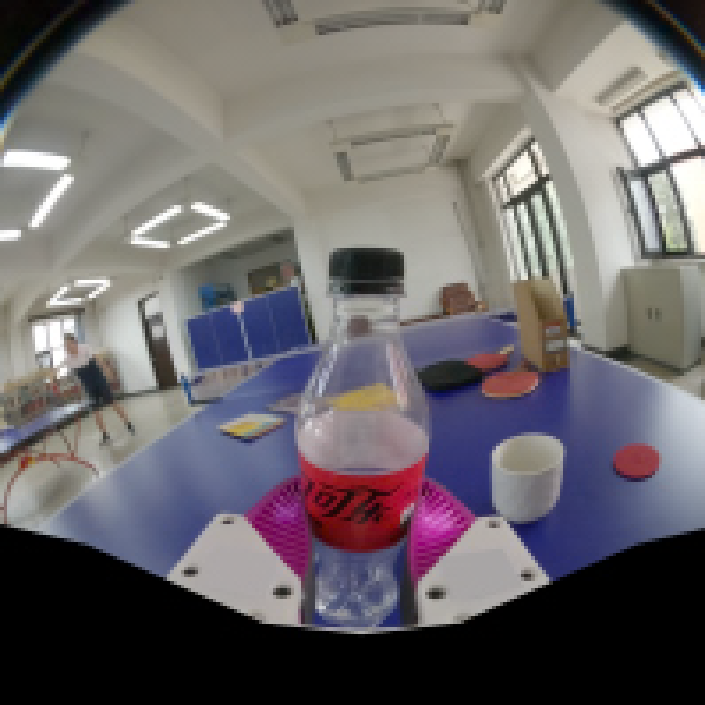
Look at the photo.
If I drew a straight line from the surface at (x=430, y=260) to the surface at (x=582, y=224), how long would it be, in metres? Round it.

roughly 4.06m

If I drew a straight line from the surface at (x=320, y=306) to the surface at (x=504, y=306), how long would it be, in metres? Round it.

roughly 3.86m

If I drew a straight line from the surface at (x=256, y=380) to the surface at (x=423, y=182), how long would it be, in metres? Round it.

roughly 6.05m

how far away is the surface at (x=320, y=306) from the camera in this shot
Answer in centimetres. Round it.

roughly 623cm

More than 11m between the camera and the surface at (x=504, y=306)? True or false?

false

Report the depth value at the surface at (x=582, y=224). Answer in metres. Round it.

roughly 2.23m

